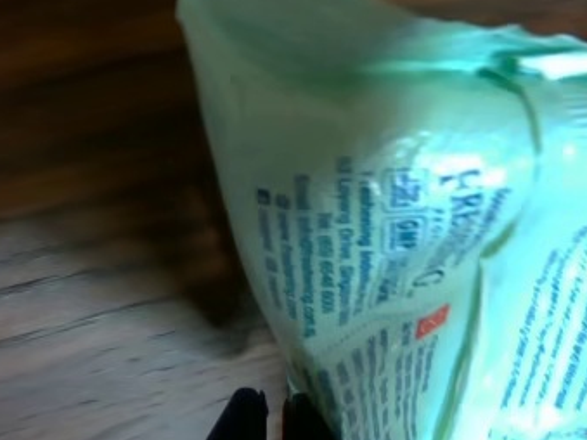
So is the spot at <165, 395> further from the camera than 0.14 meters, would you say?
No.

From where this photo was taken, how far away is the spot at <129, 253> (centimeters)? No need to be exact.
About 8 centimeters.

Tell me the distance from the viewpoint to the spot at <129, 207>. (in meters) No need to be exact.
About 0.08 meters.

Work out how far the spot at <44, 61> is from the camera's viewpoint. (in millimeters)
About 65 millimeters.

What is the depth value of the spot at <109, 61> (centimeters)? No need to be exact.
About 7 centimeters.

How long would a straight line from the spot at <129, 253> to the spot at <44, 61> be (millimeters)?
About 30 millimeters.

